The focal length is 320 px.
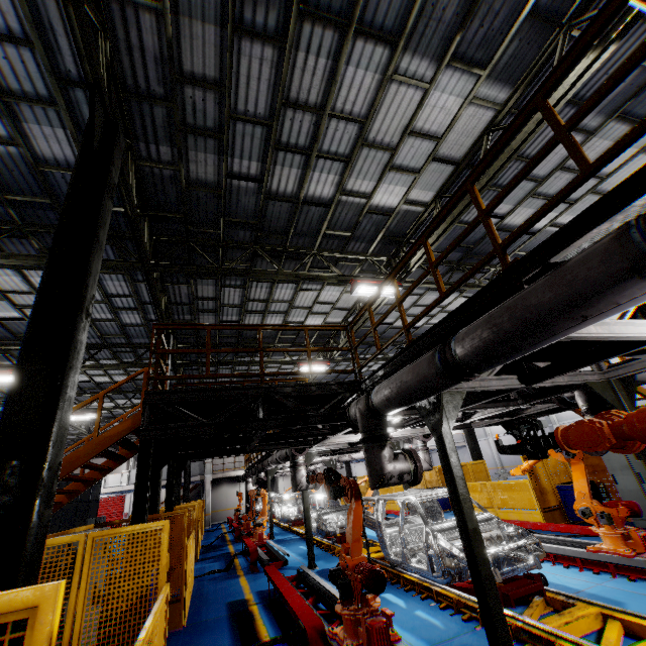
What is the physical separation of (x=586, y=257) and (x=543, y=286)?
339 millimetres

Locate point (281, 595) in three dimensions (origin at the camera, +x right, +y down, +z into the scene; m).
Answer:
(-0.82, 5.33, 6.33)

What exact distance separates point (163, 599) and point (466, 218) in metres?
11.1

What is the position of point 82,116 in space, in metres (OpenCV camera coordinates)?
(-4.54, -3.89, 6.09)

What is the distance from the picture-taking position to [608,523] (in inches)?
257

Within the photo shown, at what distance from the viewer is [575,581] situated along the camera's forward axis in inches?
251

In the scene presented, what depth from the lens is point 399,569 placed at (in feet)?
25.7

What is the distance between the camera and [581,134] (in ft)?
26.0

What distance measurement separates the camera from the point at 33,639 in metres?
1.18

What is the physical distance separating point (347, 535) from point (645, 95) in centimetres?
1118

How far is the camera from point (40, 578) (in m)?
3.96

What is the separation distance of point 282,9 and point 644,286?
624 cm

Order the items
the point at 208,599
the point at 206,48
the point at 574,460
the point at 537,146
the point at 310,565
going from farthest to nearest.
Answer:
the point at 310,565
the point at 208,599
the point at 537,146
the point at 574,460
the point at 206,48

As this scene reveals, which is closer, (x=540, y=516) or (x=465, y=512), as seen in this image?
(x=465, y=512)

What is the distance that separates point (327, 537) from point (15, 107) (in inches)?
617

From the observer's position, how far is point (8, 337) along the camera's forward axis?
12.9 metres

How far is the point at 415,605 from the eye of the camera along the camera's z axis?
21.0 ft

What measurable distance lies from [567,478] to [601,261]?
13.4 metres

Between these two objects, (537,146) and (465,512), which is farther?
(537,146)

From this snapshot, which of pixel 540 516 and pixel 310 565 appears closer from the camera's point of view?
pixel 310 565

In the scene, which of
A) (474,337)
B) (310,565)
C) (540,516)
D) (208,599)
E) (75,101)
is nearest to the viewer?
(474,337)

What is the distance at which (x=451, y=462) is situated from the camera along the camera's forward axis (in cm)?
420

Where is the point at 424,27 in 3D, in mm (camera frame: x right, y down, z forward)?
(1747, -5084, 5562)
